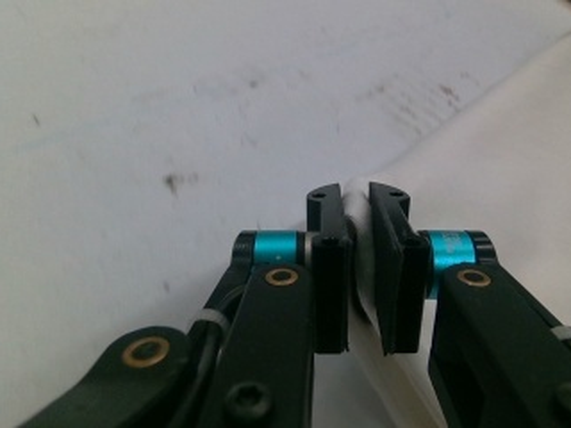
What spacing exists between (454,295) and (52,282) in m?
0.114

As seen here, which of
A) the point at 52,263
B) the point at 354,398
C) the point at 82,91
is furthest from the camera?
the point at 82,91

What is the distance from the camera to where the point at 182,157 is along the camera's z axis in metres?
0.161

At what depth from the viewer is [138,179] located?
151 mm

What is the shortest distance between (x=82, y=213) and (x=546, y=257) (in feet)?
0.620

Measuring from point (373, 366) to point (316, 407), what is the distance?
25 millimetres

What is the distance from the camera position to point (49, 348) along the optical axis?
11.1cm

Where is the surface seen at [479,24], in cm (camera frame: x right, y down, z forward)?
(16.8, -16.5, 32.0)

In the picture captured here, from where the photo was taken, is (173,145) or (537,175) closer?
(173,145)

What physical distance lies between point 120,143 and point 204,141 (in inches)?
1.27

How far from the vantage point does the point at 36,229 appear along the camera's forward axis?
5.17 inches

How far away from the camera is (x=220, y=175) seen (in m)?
0.160

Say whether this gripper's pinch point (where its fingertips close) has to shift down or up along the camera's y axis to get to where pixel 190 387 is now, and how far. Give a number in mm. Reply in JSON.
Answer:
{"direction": "down", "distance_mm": 18}

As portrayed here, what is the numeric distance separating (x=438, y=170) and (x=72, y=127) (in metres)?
0.161

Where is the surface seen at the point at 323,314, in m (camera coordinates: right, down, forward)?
(0.009, 0.022, 0.086)

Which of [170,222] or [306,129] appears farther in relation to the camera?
[306,129]

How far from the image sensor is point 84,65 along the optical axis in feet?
0.597

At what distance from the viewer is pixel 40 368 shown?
4.26 inches

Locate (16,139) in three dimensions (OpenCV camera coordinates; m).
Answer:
(-0.098, -0.027, 0.151)

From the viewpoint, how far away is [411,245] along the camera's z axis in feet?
0.264

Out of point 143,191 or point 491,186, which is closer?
point 143,191

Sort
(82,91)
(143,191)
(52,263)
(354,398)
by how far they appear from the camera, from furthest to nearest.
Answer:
(82,91) > (143,191) > (52,263) > (354,398)

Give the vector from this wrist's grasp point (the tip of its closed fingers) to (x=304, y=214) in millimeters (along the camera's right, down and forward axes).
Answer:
(-12, -7, 44)

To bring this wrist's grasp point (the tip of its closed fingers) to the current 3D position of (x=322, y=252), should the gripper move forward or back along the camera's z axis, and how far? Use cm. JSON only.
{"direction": "back", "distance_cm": 3.0}

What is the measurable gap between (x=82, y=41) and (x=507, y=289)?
20.8 centimetres

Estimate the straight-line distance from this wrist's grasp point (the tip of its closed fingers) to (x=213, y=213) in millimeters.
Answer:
59

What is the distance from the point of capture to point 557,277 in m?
0.159
